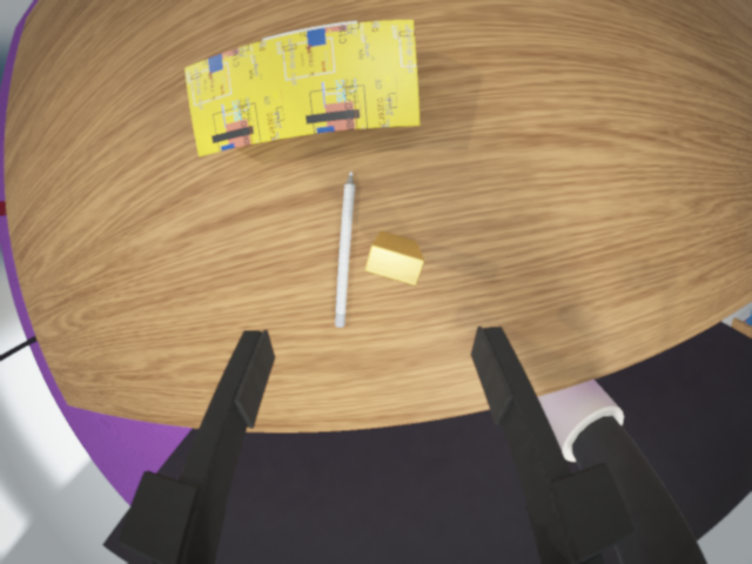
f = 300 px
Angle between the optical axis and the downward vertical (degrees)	16
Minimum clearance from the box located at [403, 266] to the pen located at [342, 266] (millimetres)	20
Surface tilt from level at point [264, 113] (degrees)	17
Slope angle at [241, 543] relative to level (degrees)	90
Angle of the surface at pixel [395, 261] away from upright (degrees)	90
